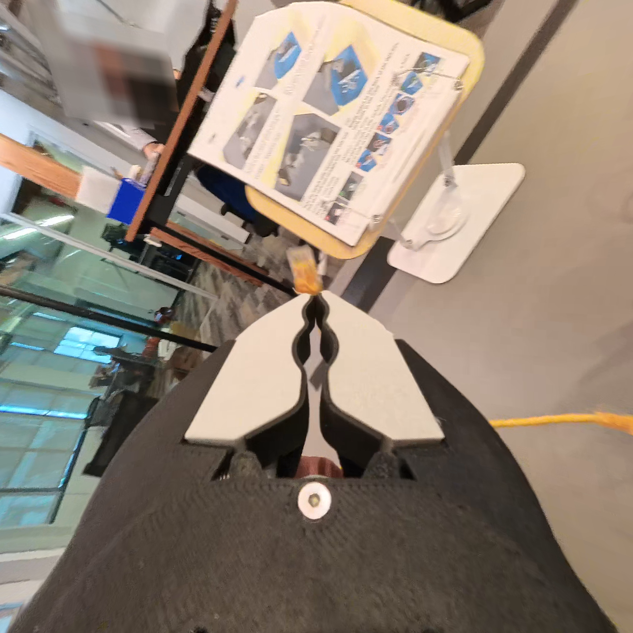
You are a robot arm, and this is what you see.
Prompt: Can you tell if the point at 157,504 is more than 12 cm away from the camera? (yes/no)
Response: No.

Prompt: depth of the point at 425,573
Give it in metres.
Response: 0.041 m.

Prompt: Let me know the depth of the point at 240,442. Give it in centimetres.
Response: 6.3 cm.

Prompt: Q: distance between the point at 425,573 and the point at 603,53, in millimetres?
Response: 684 mm.

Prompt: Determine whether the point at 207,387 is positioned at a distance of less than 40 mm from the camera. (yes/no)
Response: No.

